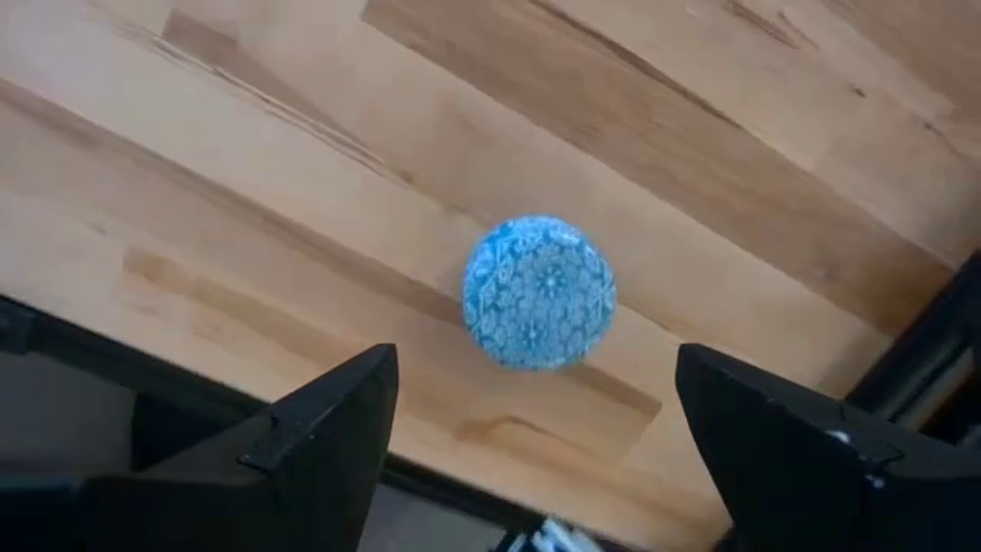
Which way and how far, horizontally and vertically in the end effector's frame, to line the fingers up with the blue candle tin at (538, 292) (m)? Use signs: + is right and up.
(0.005, -0.021)
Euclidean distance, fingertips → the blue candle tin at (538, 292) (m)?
0.093
